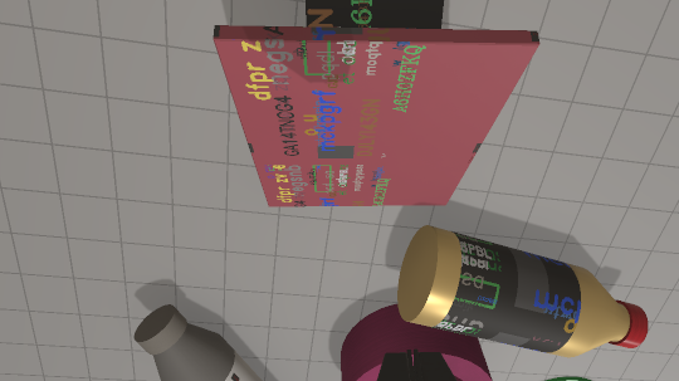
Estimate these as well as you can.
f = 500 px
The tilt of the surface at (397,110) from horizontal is 37 deg.
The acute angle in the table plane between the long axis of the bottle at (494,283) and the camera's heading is 70 deg.
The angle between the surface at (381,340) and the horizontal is 90 deg.
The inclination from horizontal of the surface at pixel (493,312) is 12 deg.
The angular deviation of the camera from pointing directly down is 30 deg.
